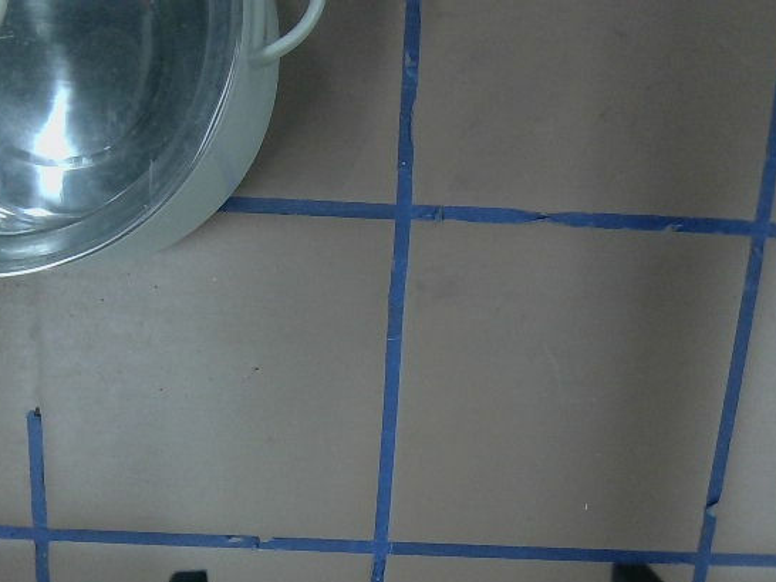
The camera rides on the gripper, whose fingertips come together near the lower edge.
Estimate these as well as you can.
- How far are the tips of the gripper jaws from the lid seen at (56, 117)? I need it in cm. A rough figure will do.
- 34 centimetres
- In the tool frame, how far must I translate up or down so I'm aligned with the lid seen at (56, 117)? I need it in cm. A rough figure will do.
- up: 16 centimetres
